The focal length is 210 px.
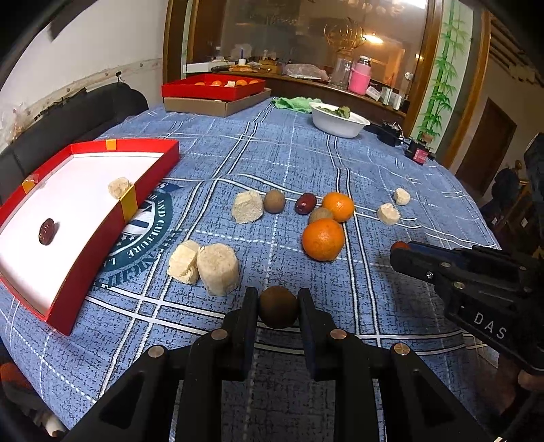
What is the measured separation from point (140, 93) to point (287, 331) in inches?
59.86

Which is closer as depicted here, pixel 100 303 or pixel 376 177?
pixel 100 303

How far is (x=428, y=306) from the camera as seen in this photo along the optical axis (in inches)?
5.68

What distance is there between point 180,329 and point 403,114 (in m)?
0.984

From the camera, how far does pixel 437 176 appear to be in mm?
370

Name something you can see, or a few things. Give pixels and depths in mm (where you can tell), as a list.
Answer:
- green cloth (294, 102): 515 mm
- cluttered sideboard (340, 85): 691 mm
- round brown longan (279, 307): 106 mm
- dark sofa (68, 129)
- cardboard box (218, 107): 392 mm
- red date (305, 203): 197 mm

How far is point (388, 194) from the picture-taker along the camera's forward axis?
0.870 feet

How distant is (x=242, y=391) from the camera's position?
0.092 metres

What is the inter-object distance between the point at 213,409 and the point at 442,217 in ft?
1.223

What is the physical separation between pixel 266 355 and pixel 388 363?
0.235ft

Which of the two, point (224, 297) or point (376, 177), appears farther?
point (376, 177)

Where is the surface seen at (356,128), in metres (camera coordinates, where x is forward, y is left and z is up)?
(0.377, -0.177, 0.242)

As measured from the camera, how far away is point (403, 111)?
2.074 feet

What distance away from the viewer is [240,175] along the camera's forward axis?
0.707 ft

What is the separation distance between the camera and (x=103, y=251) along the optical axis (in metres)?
0.131

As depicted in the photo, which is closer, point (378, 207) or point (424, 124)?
point (378, 207)

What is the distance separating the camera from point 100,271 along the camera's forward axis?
12.8 centimetres

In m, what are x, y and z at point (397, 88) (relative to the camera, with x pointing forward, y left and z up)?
(0.658, -0.582, 0.718)
